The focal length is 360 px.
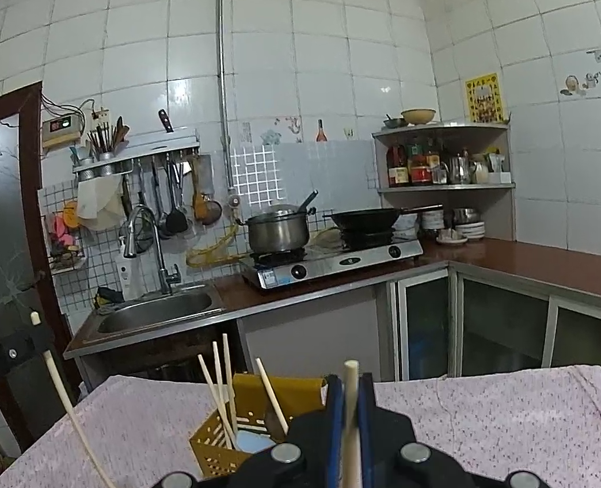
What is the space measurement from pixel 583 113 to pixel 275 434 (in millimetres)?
1741

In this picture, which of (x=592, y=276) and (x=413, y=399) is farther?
(x=592, y=276)

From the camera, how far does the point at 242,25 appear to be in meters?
1.594

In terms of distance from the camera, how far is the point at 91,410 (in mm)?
580

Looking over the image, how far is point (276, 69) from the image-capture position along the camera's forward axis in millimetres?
1691

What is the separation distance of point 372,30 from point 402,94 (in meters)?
0.460

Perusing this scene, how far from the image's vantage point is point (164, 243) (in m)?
1.511

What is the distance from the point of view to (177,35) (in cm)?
148.9

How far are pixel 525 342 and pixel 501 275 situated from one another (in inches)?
11.18

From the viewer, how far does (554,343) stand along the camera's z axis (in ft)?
3.121

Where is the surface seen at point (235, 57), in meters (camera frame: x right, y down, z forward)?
(-0.351, -0.949, 1.607)

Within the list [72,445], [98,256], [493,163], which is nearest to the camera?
[72,445]

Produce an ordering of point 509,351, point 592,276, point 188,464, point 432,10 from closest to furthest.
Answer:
point 188,464, point 592,276, point 509,351, point 432,10

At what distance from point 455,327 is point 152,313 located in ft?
4.204

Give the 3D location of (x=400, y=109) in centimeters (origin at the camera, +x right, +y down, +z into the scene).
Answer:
(57.2, -82.6, 197.2)

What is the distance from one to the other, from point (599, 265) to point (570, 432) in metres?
1.086

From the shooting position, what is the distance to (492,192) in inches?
69.45

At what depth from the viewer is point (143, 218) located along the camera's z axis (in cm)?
147.3

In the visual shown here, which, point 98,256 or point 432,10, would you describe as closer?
point 98,256

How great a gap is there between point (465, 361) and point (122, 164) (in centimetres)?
179.5

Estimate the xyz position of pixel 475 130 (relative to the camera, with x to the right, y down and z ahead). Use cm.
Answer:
(91.3, -64.1, 167.8)

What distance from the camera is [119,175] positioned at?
1371 mm

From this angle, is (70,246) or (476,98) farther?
(476,98)
